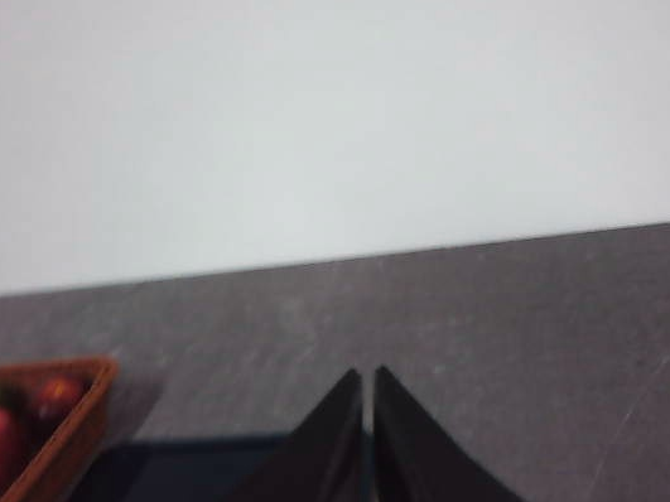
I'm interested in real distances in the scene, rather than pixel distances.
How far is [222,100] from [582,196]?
491 millimetres

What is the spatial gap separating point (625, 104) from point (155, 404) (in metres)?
0.641

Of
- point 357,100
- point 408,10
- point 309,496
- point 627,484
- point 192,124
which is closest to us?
point 309,496

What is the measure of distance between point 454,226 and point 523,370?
11.38 inches

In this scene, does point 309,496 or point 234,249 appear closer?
point 309,496

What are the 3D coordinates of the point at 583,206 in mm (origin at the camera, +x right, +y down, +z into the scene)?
(329, -59, 739)

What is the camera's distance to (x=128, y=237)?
0.887 metres

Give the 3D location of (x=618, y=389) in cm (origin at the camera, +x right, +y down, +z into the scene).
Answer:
(24.9, 12.1, 48.9)

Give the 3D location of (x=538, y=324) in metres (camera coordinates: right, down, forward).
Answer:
(0.215, 0.078, 0.594)

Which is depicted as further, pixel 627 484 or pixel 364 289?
pixel 364 289

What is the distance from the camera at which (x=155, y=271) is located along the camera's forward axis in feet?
2.973

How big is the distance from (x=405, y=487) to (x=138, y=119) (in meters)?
0.798

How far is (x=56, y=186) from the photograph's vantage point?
2.848ft

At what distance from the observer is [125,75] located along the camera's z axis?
773 mm

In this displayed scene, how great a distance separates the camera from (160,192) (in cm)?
84.2

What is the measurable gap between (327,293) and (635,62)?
0.466 metres

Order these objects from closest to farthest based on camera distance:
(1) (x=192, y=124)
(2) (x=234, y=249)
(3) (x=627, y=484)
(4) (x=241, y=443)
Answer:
(3) (x=627, y=484)
(4) (x=241, y=443)
(1) (x=192, y=124)
(2) (x=234, y=249)

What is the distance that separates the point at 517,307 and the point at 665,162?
28.0cm

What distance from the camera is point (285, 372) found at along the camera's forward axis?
0.615 metres

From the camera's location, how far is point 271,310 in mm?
739

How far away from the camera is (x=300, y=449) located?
0.087 metres

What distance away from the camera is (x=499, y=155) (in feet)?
2.396

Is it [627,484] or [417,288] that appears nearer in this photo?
[627,484]
